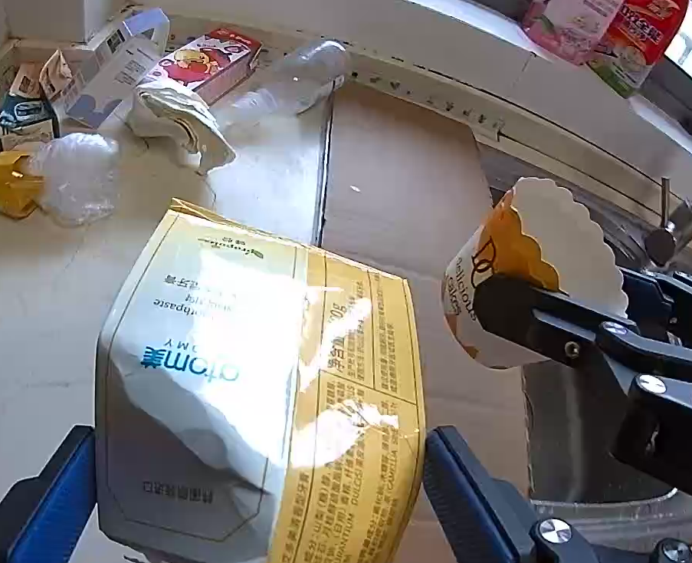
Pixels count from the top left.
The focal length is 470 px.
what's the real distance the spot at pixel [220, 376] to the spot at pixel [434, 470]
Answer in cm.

About 5.5 cm.

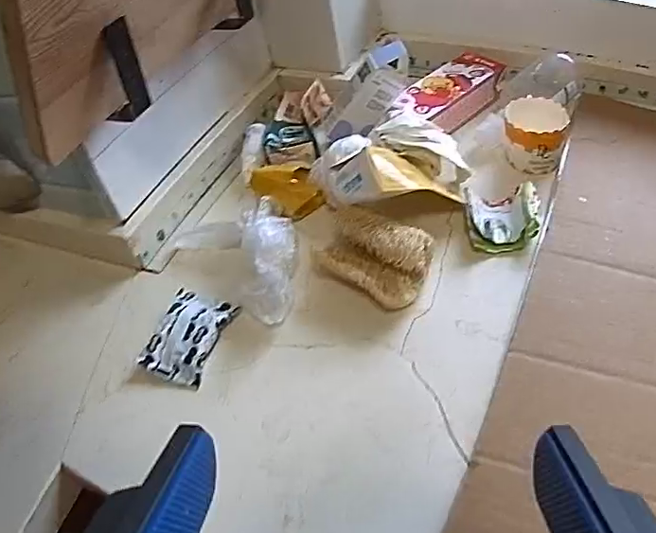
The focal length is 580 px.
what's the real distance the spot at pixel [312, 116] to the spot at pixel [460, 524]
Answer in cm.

About 41.6 cm.

